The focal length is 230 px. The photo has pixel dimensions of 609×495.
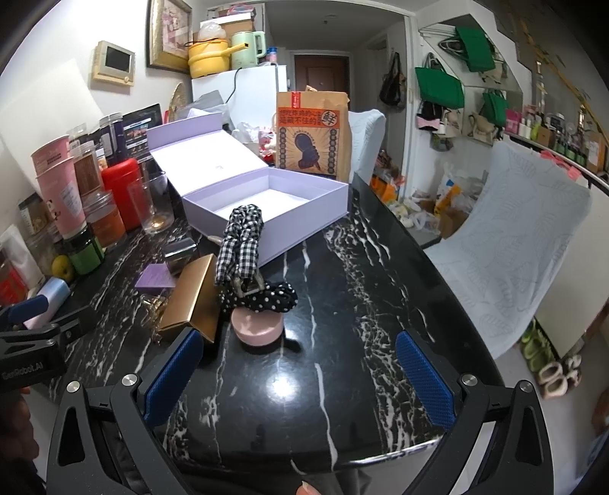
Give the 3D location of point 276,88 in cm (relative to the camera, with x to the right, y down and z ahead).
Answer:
(-11.8, -87.8, 96.9)

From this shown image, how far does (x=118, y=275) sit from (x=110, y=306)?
0.078 meters

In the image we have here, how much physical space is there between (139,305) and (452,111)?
2.367m

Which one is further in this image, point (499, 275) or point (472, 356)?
point (499, 275)

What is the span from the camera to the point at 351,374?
0.598 ft

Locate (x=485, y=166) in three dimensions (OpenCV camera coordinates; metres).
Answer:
(1.708, -0.860, 1.520)

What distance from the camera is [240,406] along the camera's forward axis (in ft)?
0.524

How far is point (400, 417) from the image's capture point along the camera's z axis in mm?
144

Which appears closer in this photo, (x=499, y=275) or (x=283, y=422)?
(x=283, y=422)

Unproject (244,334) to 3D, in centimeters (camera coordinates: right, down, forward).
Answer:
(-4.9, 6.6, 19.7)

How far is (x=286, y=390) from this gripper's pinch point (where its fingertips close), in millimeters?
85

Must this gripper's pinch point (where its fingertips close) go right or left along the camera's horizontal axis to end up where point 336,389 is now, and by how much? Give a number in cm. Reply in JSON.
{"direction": "right", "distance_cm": 2.9}

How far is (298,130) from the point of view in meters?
0.443

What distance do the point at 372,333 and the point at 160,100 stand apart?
1.201 m

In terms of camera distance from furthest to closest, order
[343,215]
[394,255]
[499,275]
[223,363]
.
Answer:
[499,275] > [343,215] > [394,255] > [223,363]

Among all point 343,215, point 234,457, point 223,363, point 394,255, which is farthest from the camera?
point 343,215

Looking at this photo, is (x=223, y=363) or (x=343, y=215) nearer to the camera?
(x=223, y=363)

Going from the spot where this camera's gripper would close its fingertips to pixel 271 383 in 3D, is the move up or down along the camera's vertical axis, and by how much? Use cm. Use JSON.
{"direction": "down", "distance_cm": 6.8}

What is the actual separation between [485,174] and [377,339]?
2.271 meters

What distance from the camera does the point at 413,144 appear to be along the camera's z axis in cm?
172.1

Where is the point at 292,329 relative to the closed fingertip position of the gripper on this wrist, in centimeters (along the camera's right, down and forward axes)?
(-0.8, 3.3, 9.7)

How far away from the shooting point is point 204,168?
17.80 inches

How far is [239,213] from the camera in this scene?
223 millimetres

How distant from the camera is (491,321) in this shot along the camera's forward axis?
1.595ft

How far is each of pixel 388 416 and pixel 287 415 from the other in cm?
8.0

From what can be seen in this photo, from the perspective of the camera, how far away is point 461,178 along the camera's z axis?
166.5 cm

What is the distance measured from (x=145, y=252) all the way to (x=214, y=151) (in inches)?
11.55
